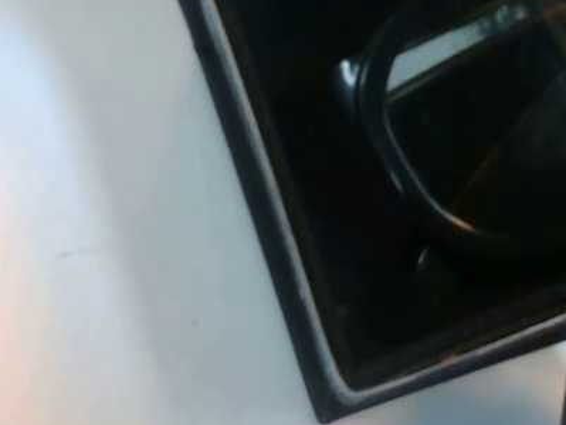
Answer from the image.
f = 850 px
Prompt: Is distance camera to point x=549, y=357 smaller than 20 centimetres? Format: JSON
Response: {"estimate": true}

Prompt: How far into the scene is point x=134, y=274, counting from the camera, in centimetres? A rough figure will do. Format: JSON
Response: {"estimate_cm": 15}

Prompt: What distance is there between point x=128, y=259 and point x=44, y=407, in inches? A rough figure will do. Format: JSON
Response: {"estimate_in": 1}

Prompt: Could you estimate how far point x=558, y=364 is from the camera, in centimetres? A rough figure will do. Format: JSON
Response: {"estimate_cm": 14}

